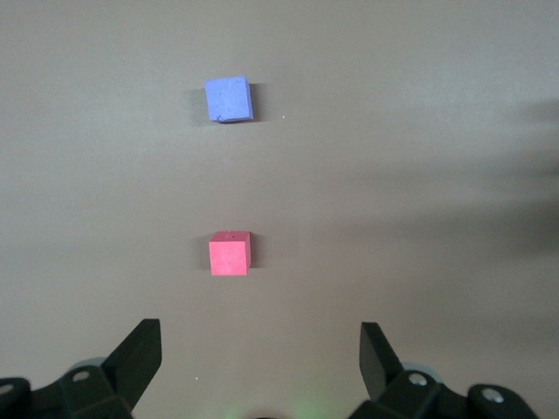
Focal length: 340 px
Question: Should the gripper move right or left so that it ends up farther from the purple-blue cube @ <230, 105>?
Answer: Right.

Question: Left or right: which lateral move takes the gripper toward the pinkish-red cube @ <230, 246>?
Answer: Left.

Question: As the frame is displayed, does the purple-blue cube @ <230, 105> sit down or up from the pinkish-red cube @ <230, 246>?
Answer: Up.

